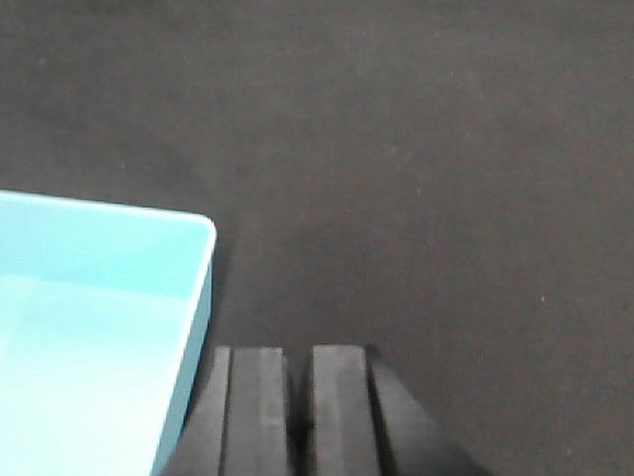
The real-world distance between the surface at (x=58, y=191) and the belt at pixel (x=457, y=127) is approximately 0.370 metres.
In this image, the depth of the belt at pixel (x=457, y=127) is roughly 0.604 metres.
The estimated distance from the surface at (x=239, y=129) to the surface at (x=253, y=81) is 0.070 metres.
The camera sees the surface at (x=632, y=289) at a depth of 0.505 metres.
